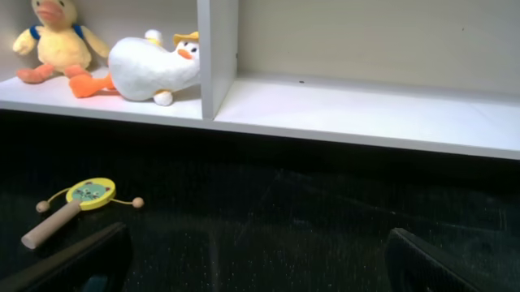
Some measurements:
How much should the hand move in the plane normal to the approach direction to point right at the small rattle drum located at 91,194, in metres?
Left by 0.197 metres, down by 0.117 metres.
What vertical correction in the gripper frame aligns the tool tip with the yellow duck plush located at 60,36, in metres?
Up by 0.036 metres.
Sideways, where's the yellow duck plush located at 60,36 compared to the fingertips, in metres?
Left by 0.289 metres.
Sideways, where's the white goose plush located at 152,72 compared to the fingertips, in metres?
Left by 0.134 metres.
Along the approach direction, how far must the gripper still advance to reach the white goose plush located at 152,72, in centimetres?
25.1 centimetres.
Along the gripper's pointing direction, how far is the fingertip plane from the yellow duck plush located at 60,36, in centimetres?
32.9 centimetres.
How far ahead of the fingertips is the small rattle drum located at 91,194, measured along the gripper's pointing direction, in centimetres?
16.7 centimetres.
